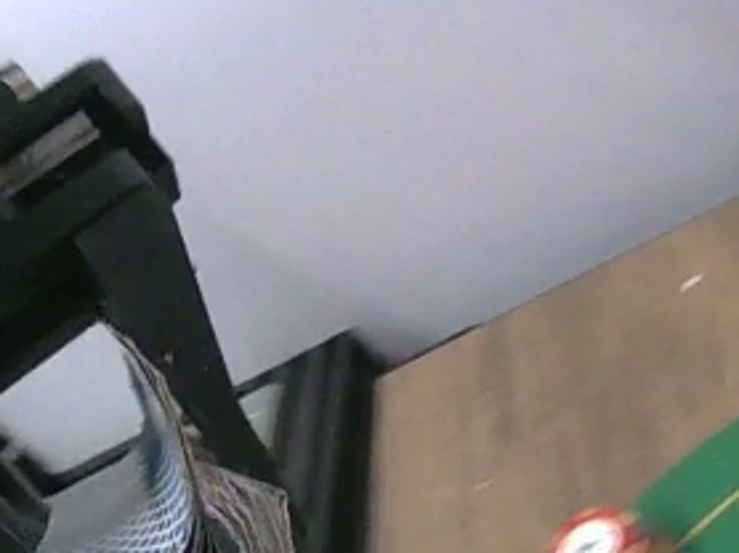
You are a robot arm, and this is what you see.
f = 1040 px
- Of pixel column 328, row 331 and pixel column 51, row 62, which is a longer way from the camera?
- Pixel column 328, row 331
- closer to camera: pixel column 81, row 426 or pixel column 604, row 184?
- Pixel column 604, row 184
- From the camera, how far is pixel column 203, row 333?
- About 213 millimeters
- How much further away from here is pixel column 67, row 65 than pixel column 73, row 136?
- About 419 millimeters
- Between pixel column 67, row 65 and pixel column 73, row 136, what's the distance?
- About 445 millimeters
